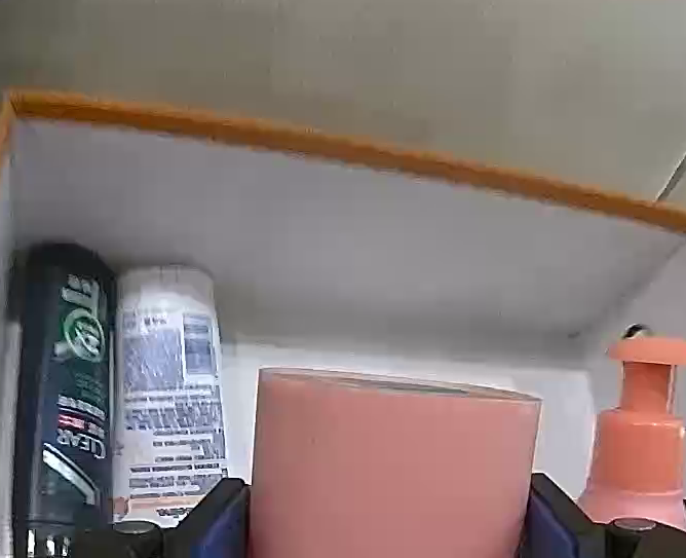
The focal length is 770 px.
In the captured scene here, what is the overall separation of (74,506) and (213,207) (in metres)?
0.114

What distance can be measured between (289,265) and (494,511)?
200mm

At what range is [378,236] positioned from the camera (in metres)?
0.290

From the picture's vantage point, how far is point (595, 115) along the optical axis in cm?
47.5

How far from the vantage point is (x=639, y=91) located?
0.467 meters

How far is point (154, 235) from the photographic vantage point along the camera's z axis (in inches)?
11.01

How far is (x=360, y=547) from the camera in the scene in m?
0.108

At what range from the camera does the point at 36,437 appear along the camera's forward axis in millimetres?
237

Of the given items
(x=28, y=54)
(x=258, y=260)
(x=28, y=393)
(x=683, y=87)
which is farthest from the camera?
(x=683, y=87)

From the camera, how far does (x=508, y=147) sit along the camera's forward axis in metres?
0.479

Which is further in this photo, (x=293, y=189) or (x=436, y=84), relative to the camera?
(x=436, y=84)

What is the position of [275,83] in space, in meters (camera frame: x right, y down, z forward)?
(-0.038, -0.109, 0.416)

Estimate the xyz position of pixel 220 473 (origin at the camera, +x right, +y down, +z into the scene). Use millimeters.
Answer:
(-47, 72, 277)

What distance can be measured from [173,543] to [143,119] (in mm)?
161

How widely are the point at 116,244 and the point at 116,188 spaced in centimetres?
3.3

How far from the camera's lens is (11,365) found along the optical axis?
0.262 metres

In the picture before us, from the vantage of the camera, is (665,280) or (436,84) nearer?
(665,280)

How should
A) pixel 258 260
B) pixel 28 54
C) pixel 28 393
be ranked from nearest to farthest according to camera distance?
pixel 28 393 → pixel 258 260 → pixel 28 54

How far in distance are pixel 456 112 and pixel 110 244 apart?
249mm

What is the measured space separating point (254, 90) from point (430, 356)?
179 millimetres

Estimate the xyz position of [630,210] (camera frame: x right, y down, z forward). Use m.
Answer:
(0.112, -0.028, 0.283)

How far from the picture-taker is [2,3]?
340 millimetres

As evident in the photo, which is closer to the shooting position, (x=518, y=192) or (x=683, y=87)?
(x=518, y=192)
